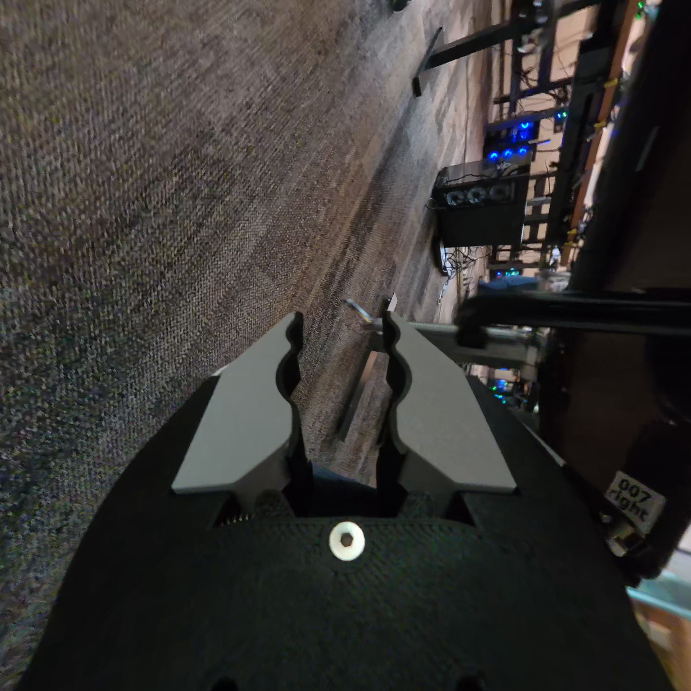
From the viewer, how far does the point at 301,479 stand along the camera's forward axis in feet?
1.240

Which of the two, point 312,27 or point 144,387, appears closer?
point 144,387

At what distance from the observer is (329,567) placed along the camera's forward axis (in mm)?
47

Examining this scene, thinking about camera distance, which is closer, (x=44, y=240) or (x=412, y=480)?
(x=412, y=480)

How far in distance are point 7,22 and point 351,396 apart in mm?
1075

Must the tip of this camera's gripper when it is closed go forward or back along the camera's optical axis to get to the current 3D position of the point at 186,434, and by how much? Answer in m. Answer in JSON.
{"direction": "back", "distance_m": 0.078}

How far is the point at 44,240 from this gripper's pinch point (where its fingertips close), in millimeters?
467

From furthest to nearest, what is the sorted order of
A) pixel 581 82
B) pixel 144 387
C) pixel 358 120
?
pixel 581 82, pixel 358 120, pixel 144 387

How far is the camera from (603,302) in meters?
0.134

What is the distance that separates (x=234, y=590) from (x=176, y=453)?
3.6 cm

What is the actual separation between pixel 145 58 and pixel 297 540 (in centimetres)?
69.2

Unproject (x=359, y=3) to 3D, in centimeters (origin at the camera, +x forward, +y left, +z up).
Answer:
(91.8, -4.4, 108.2)

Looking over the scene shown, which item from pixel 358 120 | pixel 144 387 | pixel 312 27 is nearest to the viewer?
pixel 144 387

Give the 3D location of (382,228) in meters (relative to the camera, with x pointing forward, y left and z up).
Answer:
(1.246, -0.160, 0.502)

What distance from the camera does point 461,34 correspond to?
200.0 centimetres

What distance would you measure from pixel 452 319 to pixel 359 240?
199.9 cm

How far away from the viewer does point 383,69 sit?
3.594 ft

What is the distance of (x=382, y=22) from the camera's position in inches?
41.56

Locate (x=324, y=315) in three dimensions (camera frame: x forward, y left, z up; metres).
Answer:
(0.944, 0.067, 0.098)

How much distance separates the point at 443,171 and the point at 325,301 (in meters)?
1.494

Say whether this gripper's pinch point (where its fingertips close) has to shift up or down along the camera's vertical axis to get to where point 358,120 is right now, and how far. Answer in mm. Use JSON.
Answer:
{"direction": "up", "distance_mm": 749}

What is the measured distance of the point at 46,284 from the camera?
0.383 meters

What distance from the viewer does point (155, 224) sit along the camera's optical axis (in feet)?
1.594

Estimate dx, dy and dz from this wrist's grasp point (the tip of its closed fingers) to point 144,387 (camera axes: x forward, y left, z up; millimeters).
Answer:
(349, 347, -89)

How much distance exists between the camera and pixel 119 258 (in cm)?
44.9

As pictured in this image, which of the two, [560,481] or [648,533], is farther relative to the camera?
[648,533]

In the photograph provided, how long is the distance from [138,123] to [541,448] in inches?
25.38
